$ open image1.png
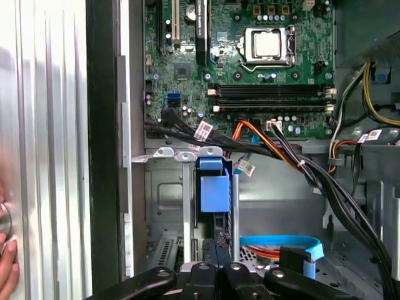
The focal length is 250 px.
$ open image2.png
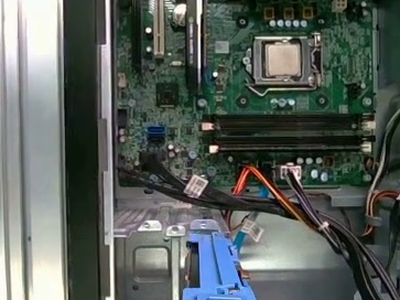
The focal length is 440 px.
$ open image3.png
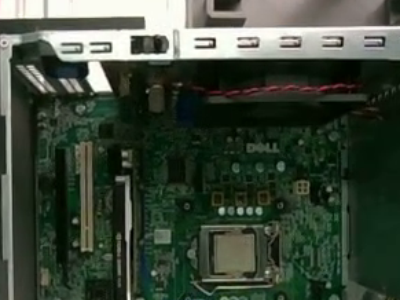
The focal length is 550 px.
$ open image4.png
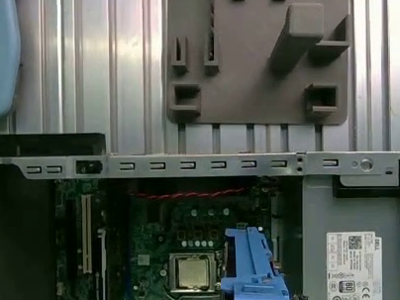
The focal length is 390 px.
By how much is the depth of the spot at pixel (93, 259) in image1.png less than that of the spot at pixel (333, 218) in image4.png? 12.6 cm
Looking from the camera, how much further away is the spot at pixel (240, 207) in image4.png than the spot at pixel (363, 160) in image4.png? 15.7 cm
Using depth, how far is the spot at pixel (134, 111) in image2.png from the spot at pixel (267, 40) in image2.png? 14.0 cm
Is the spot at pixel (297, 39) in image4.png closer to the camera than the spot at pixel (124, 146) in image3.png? yep
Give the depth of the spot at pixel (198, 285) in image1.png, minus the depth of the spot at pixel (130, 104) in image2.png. -31.4 cm
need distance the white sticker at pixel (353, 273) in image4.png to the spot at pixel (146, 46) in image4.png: 32.8 cm
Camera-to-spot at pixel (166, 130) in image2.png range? 41.0 cm
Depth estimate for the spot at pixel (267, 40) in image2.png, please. 41.2 cm
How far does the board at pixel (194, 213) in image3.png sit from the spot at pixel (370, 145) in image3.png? 14.2 cm
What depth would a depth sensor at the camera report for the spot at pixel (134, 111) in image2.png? 41.1 cm
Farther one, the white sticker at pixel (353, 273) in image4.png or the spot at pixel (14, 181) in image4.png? the spot at pixel (14, 181) in image4.png
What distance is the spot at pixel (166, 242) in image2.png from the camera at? 42.5 cm
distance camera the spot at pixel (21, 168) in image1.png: 33.9 cm
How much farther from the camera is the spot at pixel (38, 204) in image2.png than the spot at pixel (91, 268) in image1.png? 26.4 cm
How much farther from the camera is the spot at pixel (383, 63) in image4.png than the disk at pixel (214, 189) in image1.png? 26.5 cm
